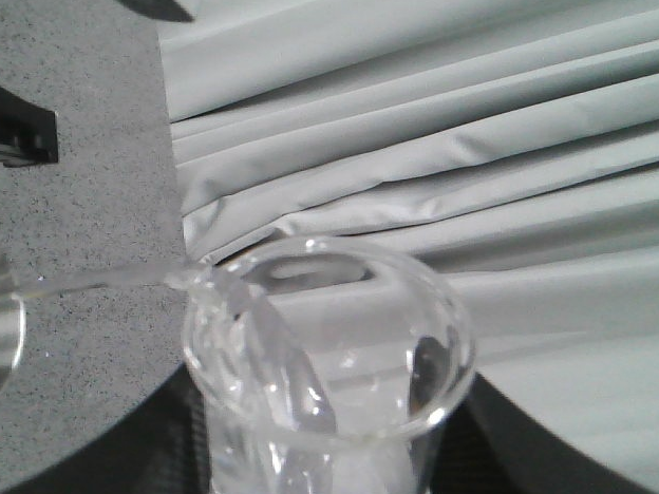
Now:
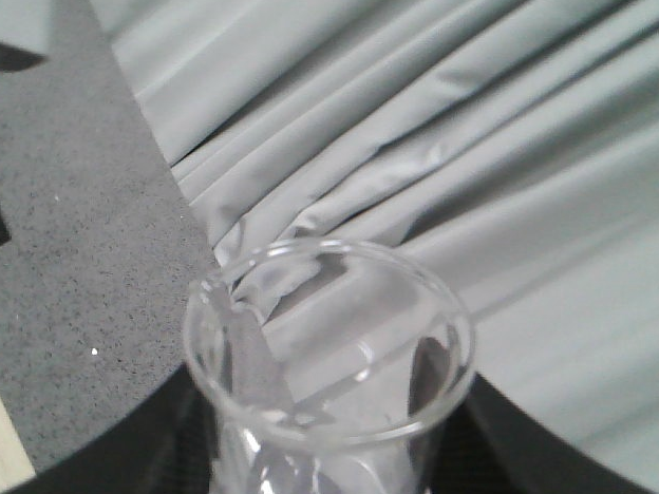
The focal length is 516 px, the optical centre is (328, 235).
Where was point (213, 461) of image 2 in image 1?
moved
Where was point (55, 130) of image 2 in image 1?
[76, 47]
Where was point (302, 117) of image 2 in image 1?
[317, 126]
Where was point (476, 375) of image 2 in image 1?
on the gripper
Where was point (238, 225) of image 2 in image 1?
[216, 204]
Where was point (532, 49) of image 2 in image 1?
[546, 146]
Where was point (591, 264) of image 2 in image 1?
[528, 355]
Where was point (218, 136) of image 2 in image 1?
[228, 112]
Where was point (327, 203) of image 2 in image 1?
[313, 216]
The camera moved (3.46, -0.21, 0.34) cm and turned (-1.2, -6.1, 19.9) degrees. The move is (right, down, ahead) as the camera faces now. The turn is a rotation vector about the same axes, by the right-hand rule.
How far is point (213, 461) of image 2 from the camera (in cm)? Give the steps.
In image 1: it moved, so can't triangulate
Estimated depth ≈ 10.3 cm
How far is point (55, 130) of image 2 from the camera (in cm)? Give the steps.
In image 1: (76, 47)
Lens distortion: small
Without the rotation = (76, 47) rotated by (1.2, 6.1, -19.9) degrees = (91, 128)
Disparity in x = 91 − 55 = 36 px
Pixels from centre = 91 − 328 = -237 px
Depth = (focal length × move right − pixels from centre × move ahead) / disparity = (516 × 3.46 − (-237) × 0.34) / 36 = (1785.36 − (-80.58)) / 36 = 1865.94 / 36 = 51.8 cm
